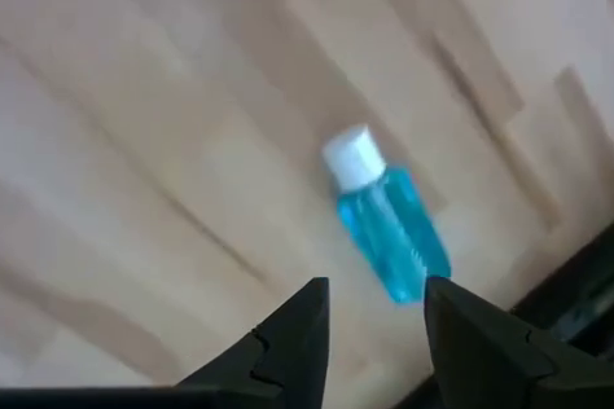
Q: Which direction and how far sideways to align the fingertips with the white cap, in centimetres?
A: Left by 0.6 centimeters
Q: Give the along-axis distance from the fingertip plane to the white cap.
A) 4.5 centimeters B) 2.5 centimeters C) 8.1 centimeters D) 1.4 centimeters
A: C
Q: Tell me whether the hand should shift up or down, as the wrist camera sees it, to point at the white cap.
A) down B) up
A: B
